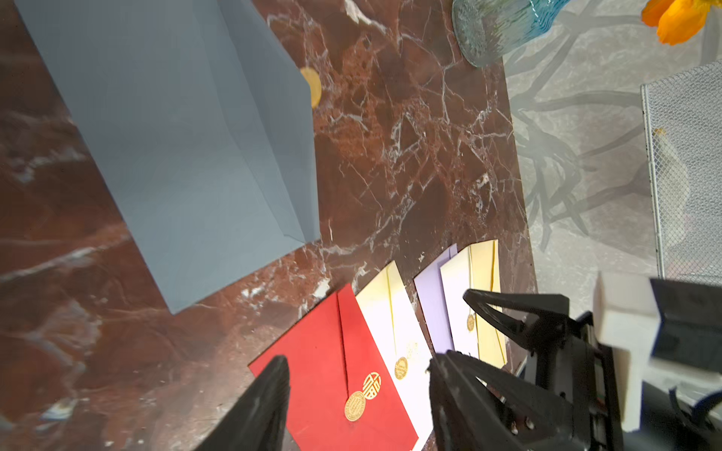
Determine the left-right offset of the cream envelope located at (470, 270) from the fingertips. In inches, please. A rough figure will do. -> Something like 7 inches to the right.
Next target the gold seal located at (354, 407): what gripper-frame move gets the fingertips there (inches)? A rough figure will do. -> To get to the gold seal located at (354, 407): 0 inches to the left, 8 inches down and 4 inches forward.
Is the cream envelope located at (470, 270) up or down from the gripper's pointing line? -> For pointing at the cream envelope located at (470, 270), the required vertical shift in the tool frame is down.
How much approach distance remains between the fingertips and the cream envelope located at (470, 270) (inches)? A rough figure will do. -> Roughly 11 inches ahead of the tips.
